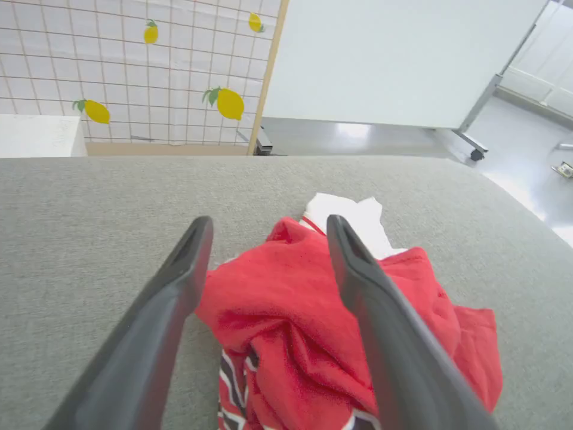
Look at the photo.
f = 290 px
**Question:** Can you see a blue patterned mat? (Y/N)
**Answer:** N

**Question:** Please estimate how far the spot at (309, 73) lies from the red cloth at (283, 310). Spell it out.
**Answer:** One hundred four centimetres

